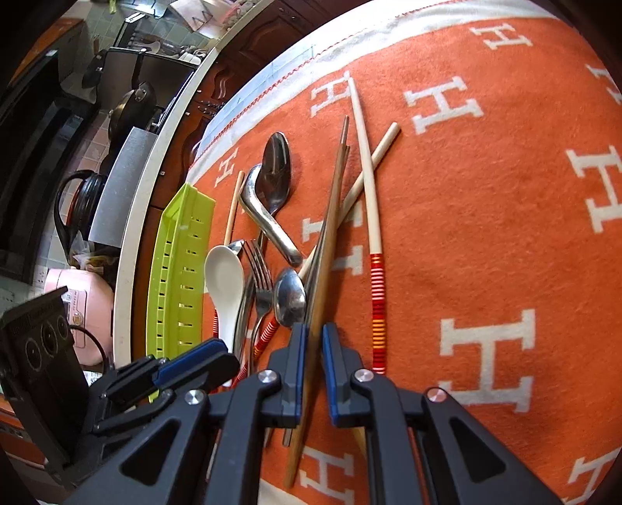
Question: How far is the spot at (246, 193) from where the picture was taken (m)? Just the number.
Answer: 0.181

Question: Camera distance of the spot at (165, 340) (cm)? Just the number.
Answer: 20.1

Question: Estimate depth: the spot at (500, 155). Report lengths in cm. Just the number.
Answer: 8.1

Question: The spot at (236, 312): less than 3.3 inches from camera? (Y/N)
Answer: N

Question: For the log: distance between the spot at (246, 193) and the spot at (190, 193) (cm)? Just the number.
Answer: 12.0

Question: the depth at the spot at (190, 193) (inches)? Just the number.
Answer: 9.9

